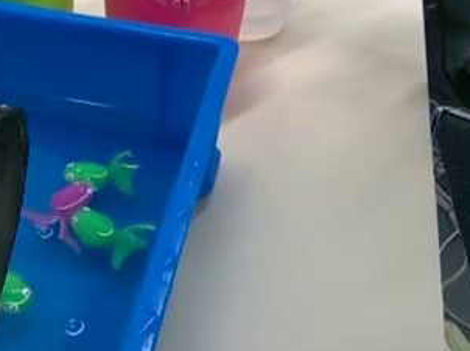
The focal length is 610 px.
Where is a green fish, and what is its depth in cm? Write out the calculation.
Pixel: (94, 173)
Opposite edges: (73, 162), (133, 174)
Size in pixels = √((133 - 73)² + (174 - 162)²) = 61 px
Real size ≈ 3.3 cm
Distance from the camera = focal length × real size / size in pixels = 610 × 3.3 / 61 = 33.0 cm
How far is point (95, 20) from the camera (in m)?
0.33
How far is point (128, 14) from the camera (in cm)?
37.0
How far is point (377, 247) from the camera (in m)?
0.33
